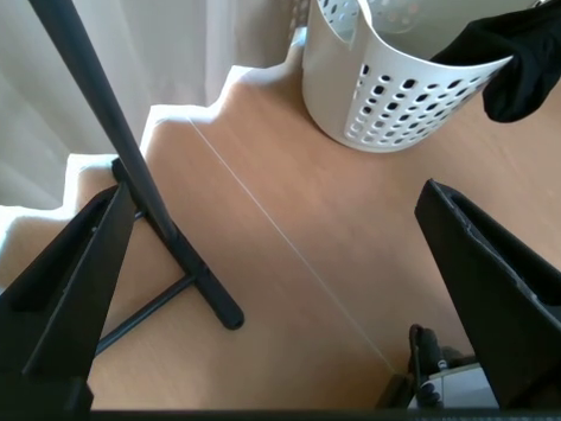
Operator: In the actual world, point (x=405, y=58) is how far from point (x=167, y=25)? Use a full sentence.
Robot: Taking depth into account, point (x=405, y=58) and point (x=167, y=25) are 37.4 centimetres apart.
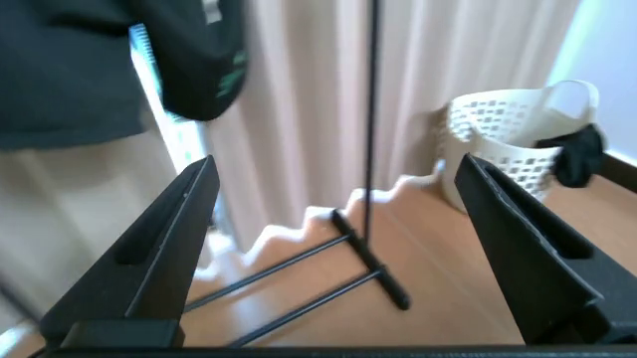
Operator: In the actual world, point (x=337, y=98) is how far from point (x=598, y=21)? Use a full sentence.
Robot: Taking depth into account, point (x=337, y=98) and point (x=598, y=21) are 102.1 centimetres apart.
